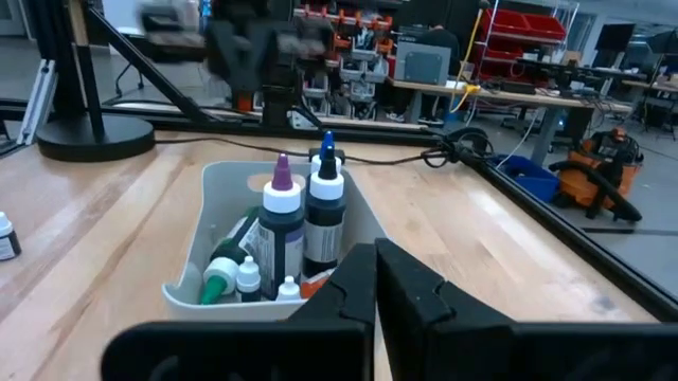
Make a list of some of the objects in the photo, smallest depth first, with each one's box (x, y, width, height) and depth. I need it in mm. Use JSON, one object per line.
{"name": "small white-capped bottle", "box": [276, 276, 25, 25], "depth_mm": 235}
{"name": "bottle with purple cap", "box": [256, 155, 48, 146], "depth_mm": 249}
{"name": "small white-capped bottle", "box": [236, 256, 25, 47], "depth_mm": 251}
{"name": "bottle with black cap", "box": [303, 146, 43, 131], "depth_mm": 275}
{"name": "gray plastic bin", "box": [162, 162, 224, 160], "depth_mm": 337}
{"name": "gray plastic bin", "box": [351, 37, 27, 24], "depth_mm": 2052}
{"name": "gray plastic bin", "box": [364, 58, 25, 26], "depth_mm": 2088}
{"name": "gray plastic bin", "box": [350, 81, 26, 22], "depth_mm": 2117}
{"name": "gray box", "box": [394, 42, 56, 44], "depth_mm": 2123}
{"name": "orange vacuum cleaner", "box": [549, 127, 95, 95], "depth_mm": 2321}
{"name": "blue plastic bin", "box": [494, 156, 65, 47], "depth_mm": 2393}
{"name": "black computer monitor", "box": [596, 24, 40, 28], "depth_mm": 3483}
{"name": "red storage bin", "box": [481, 10, 50, 26], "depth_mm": 3537}
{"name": "red storage bin", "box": [524, 14, 43, 27], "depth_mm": 3565}
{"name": "red storage bin", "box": [485, 40, 38, 21], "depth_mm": 3655}

